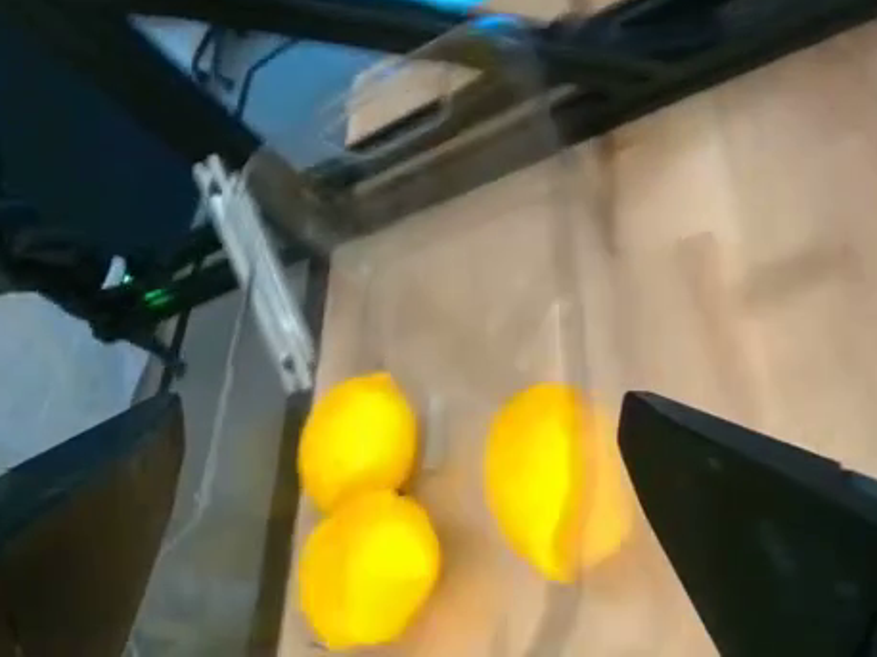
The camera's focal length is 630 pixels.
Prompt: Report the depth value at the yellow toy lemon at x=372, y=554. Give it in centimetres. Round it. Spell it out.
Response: twenty-four centimetres

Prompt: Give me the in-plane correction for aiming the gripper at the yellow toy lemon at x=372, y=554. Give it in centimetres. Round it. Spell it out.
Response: left: zero centimetres, down: eleven centimetres

